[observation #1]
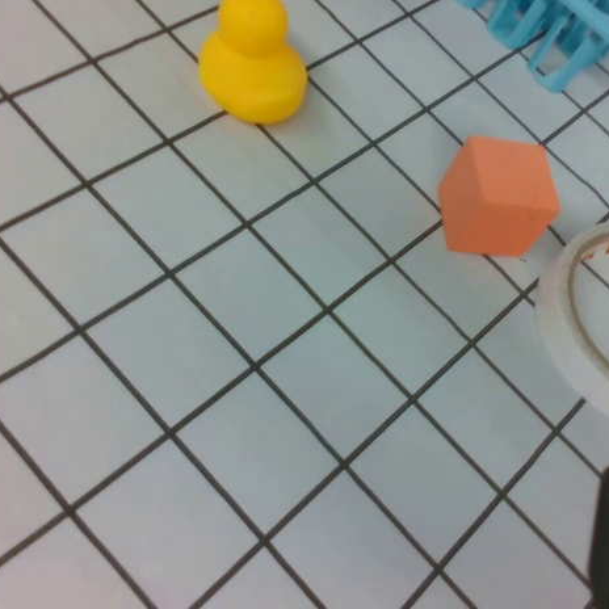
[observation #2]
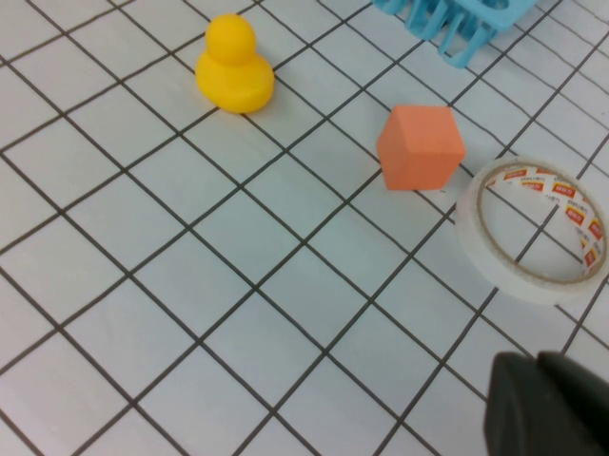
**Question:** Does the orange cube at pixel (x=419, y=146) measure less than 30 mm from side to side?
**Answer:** No

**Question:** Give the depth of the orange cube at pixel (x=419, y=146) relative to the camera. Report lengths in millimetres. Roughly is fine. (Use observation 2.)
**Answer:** About 323 mm

